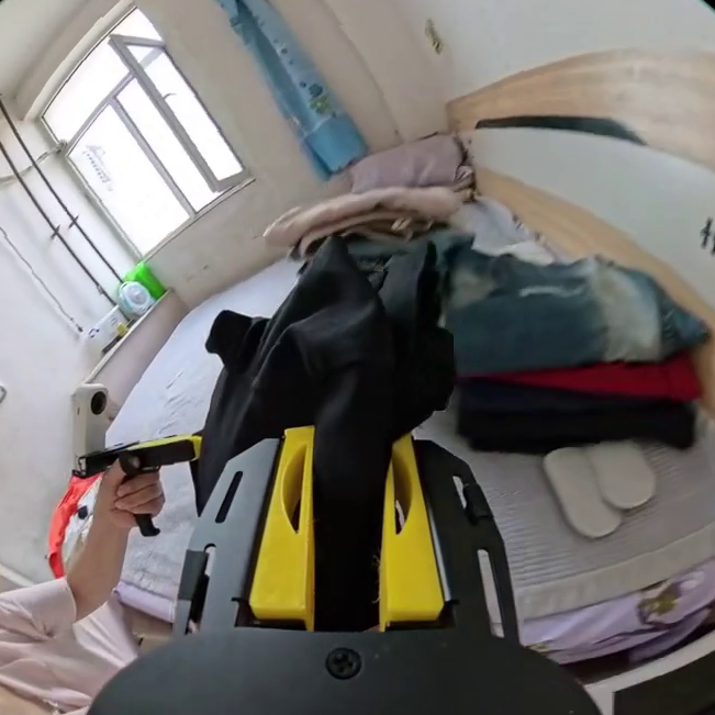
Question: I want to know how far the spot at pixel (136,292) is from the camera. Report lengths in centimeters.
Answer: The depth is 203.9 centimeters.

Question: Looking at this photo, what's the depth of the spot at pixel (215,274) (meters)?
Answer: It's 2.247 meters away.

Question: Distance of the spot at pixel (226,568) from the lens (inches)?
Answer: Close to 2.2 inches.

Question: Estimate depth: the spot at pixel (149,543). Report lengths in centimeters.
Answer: Roughly 54.4 centimeters from the viewpoint.

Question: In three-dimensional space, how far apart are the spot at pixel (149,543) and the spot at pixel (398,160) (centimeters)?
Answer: My estimate is 182.7 centimeters.

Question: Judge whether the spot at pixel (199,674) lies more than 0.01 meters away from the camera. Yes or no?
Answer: Yes

